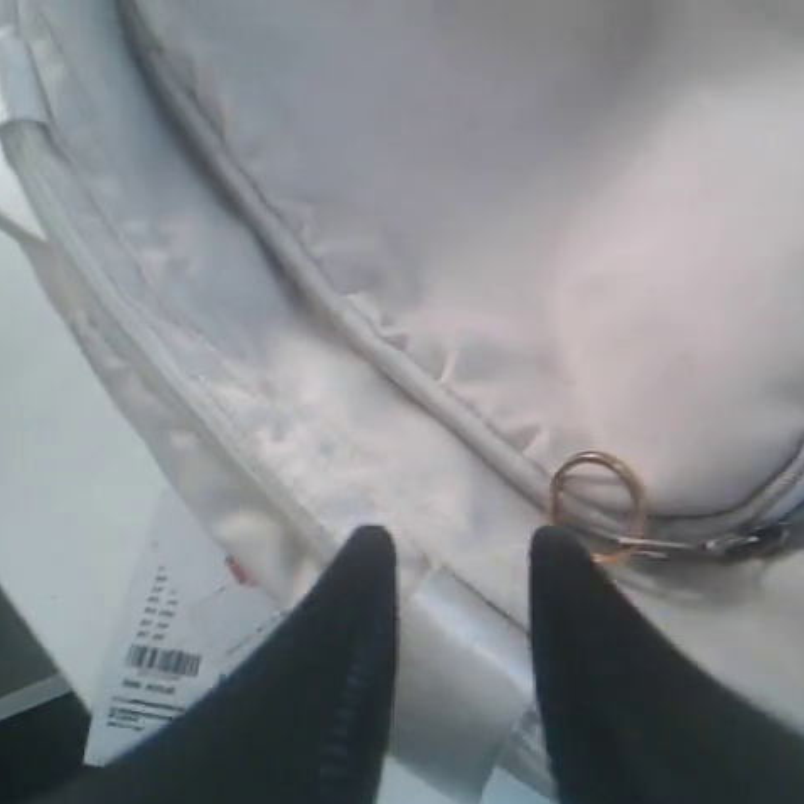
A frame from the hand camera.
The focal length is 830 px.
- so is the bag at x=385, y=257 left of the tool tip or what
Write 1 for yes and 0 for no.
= 1
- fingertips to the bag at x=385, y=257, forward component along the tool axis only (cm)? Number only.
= 20.2
